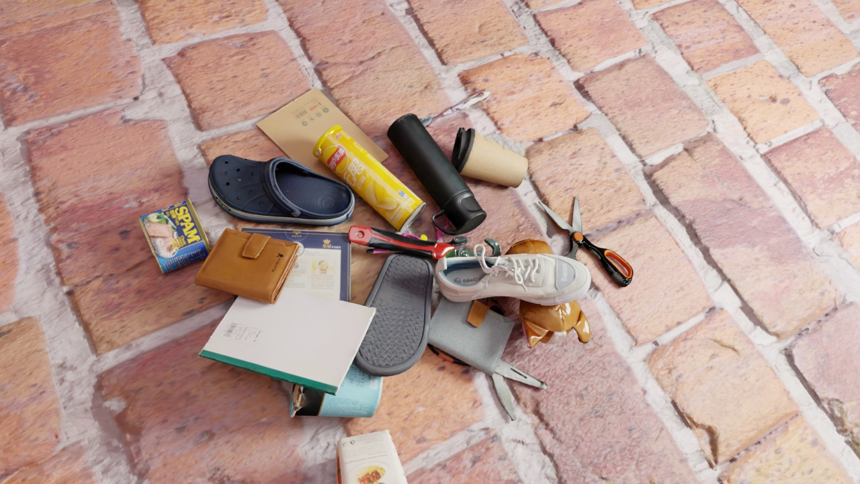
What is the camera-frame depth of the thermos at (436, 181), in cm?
112.5
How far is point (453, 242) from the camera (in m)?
1.06
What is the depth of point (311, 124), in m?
1.15
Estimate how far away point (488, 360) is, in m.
1.01
